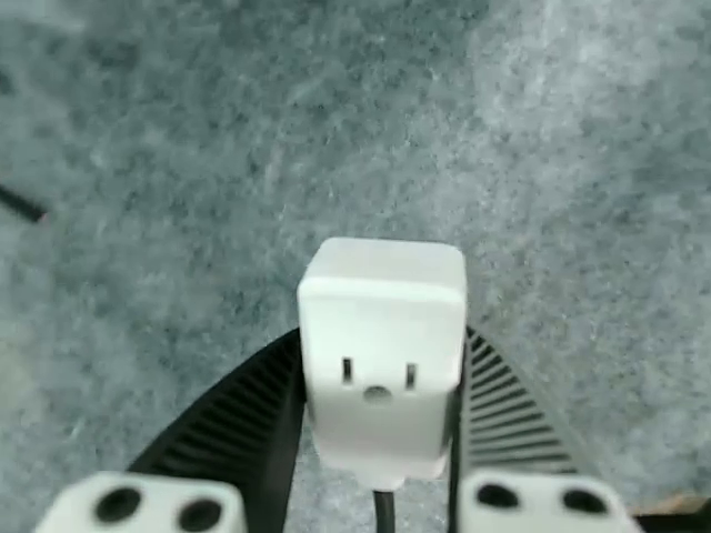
In camera coordinates, pixel [477, 465] has a depth of 3.2 inches.
The extra depth of pixel [74, 97] over pixel [390, 329] is 1.1 inches.
The range from the camera to the white outlet socket at [383, 293] is 3.7 inches.
In this photo, of pixel [380, 405] and pixel [556, 182], the more distant one is pixel [556, 182].
